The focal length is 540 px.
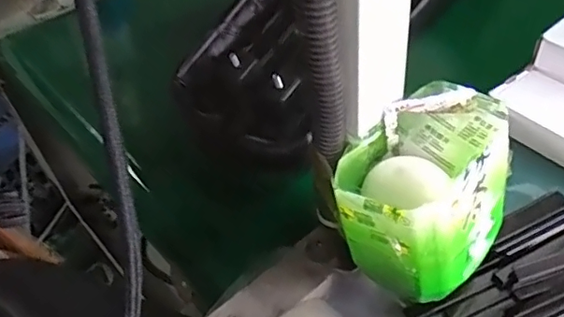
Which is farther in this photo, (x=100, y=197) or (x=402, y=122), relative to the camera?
(x=100, y=197)

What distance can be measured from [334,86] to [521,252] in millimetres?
202

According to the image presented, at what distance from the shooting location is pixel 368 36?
0.937ft

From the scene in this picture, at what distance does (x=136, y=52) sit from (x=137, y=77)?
61 millimetres

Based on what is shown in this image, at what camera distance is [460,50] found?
2.401ft

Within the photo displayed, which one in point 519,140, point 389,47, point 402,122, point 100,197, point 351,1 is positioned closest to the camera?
point 351,1

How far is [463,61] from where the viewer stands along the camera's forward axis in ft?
2.45

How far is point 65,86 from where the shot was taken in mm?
790

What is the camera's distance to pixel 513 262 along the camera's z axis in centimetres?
38.5

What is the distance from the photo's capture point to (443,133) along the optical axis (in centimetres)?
32.5

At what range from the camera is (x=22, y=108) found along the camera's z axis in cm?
82.5

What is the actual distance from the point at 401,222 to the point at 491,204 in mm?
73

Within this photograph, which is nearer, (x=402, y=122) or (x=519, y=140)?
(x=402, y=122)

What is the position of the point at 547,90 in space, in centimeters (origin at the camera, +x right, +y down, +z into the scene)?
(24.5, -6.3, 49.8)

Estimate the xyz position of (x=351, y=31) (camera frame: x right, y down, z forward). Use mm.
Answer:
(35, -65, 278)

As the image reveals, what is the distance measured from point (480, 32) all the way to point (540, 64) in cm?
27.0

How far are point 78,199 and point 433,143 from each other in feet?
2.77

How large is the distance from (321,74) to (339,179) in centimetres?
7.1

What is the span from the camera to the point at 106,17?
85.7 cm

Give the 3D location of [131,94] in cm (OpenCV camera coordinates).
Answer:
(-30.0, -12.7, 109.2)

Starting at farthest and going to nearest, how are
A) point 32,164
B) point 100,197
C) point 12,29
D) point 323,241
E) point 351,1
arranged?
point 32,164 → point 100,197 → point 12,29 → point 323,241 → point 351,1

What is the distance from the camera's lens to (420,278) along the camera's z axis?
31.7cm
